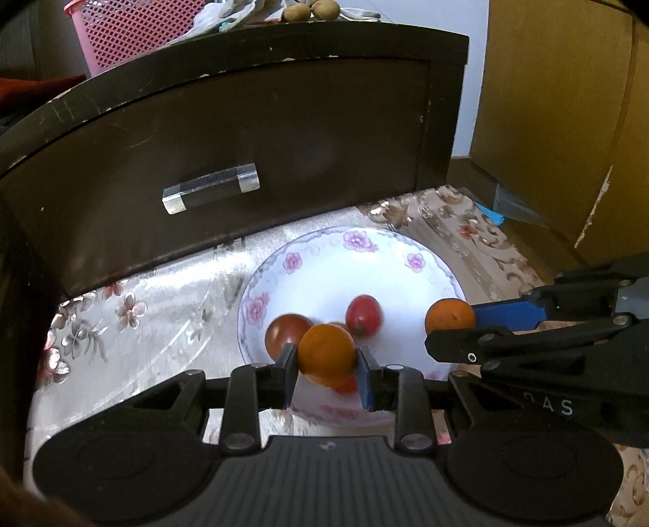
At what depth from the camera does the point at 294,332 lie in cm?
20.3

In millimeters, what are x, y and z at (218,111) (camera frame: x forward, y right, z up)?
(208, -89, 139)

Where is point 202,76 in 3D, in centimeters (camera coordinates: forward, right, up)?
(18.0, -9.6, 15.8)

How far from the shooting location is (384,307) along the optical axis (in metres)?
0.254

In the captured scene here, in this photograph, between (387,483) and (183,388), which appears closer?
(387,483)

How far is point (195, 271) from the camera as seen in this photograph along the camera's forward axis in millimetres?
289

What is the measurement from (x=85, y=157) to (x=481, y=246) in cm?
40.2

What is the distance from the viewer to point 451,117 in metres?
0.277

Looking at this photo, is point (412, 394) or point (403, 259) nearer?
point (412, 394)

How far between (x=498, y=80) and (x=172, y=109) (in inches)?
31.41

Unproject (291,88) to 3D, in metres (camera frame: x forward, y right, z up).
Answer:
(0.214, -0.030, 0.161)

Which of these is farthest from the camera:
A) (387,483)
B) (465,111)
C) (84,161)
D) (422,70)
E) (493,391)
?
(465,111)

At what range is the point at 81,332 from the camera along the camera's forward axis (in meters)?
0.246

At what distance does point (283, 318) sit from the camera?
21.0cm

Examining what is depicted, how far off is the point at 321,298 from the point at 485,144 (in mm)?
772

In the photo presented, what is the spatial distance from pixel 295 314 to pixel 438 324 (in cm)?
10.1

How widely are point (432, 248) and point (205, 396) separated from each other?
10.61 inches

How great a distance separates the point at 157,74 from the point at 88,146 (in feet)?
0.284

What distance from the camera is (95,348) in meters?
0.237

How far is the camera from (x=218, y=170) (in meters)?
0.247

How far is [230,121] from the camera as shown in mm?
219

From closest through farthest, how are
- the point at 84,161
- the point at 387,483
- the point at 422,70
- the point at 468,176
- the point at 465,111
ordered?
the point at 387,483 < the point at 84,161 < the point at 422,70 < the point at 465,111 < the point at 468,176

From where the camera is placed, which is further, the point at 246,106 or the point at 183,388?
the point at 246,106
